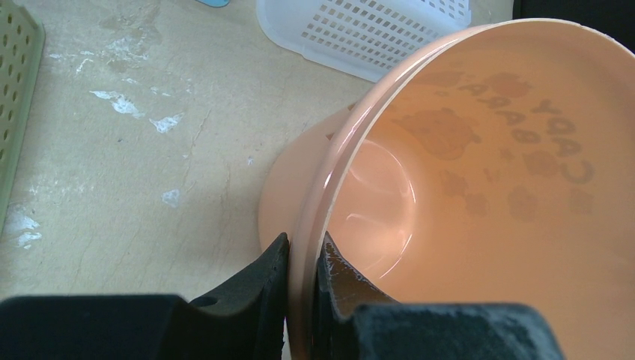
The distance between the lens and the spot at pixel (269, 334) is 0.081 m.
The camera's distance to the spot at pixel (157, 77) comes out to 0.299 m.
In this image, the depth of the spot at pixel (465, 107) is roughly 0.207 m.
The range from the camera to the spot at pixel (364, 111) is 0.111 m.
